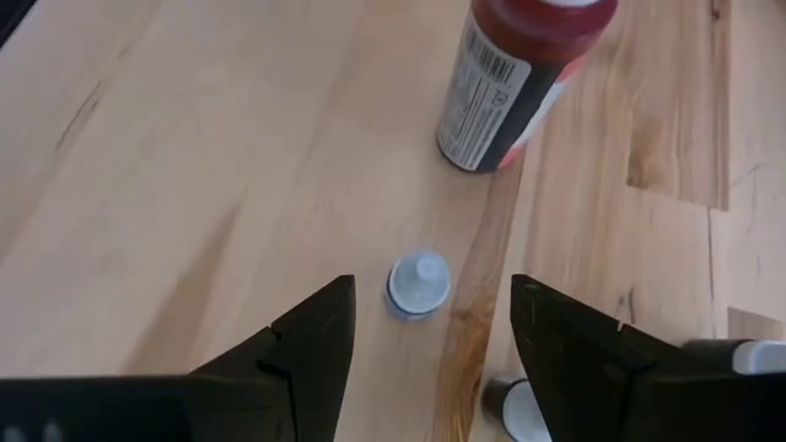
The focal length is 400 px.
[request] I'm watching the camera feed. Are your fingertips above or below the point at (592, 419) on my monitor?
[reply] The fingertips appear above the point at (592, 419) in the camera image.
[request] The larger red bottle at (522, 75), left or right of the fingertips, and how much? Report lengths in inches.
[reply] I'd say 0.8 inches to the right.
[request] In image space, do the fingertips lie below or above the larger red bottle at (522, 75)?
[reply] In the photo, the fingertips are below the larger red bottle at (522, 75).
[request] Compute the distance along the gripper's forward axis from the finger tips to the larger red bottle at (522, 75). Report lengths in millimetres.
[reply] 14 millimetres more.
